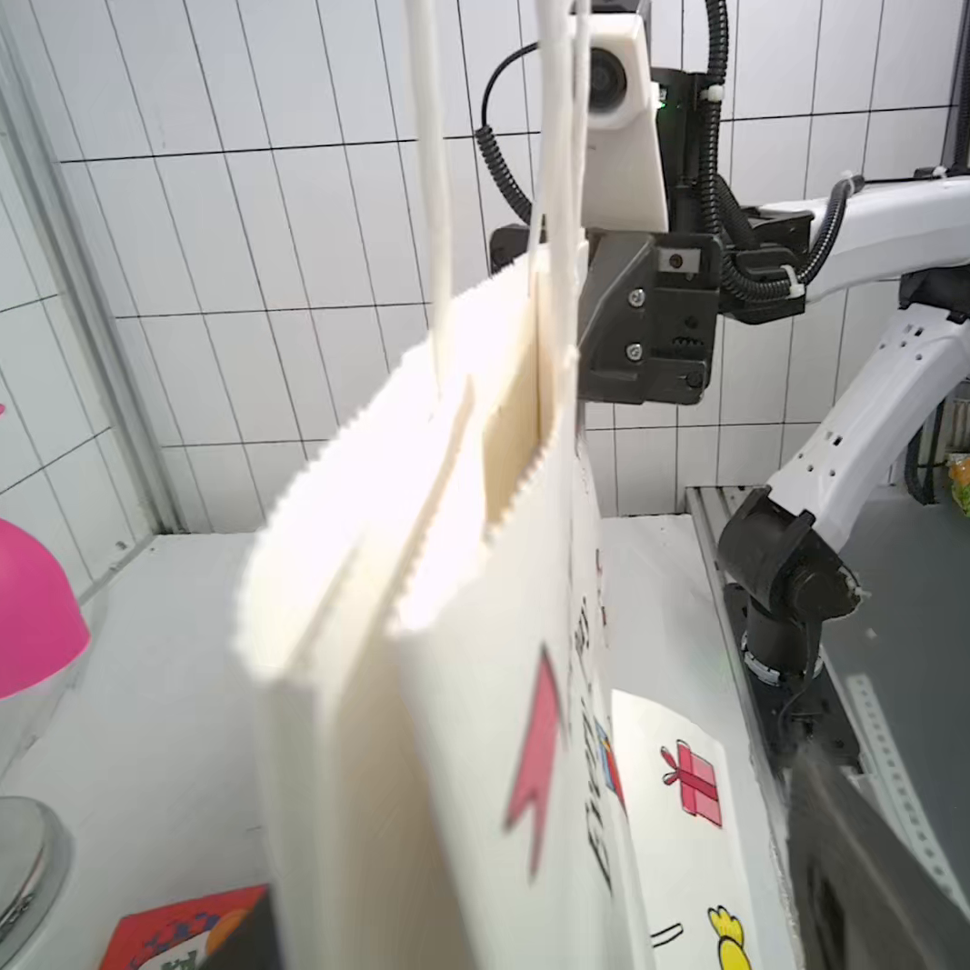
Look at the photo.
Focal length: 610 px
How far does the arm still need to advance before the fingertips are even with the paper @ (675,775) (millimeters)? around 203 mm
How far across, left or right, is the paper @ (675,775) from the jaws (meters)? right: 0.066 m
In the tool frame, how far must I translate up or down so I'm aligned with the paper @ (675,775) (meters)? down: 0.289 m
